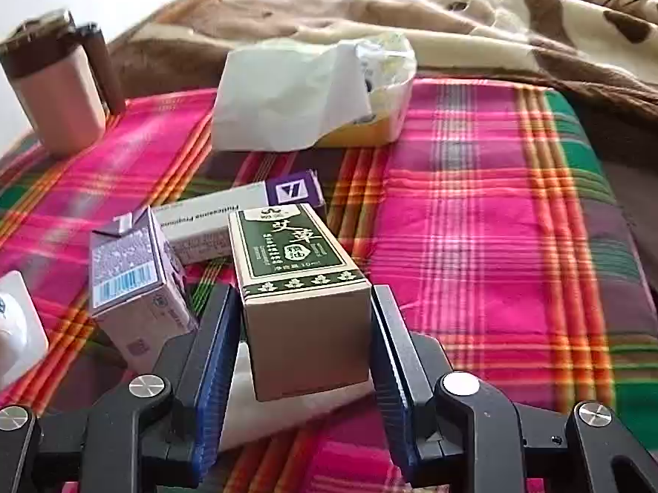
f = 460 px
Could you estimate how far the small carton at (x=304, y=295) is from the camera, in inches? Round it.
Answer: 4 in
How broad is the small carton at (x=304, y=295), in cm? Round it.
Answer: 3 cm
